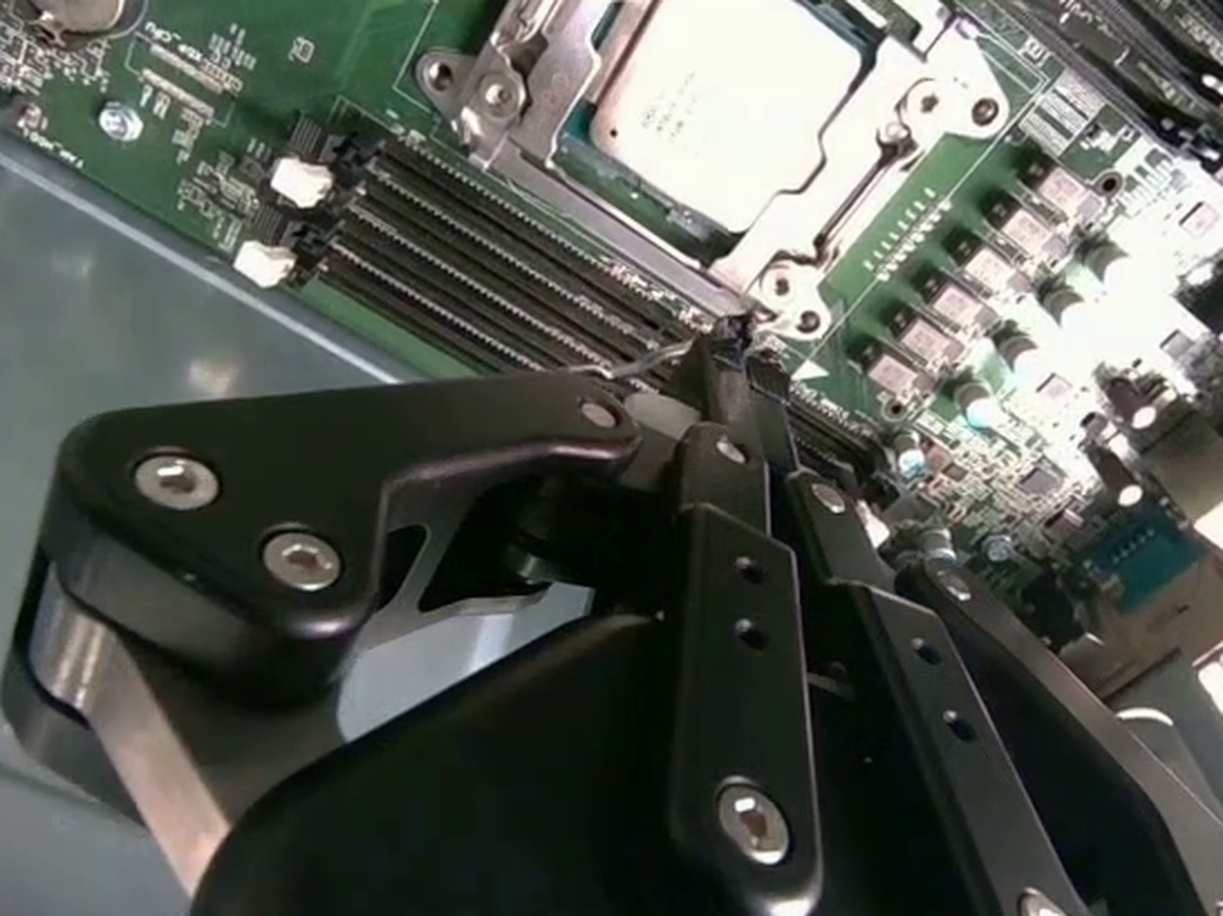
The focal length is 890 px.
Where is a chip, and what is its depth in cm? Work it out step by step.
Location: (729, 90)
Edge pixels: (638, 43), (819, 145)
Size in pixels = √((819 - 638)² + (145 - 43)²) = 208 px
Real size ≈ 4.0 cm
Depth = focal length × real size / size in pixels = 890 × 4.0 / 208 = 17.1 cm
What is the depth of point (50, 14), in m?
0.169
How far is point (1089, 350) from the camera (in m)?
0.204
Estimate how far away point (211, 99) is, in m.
0.182
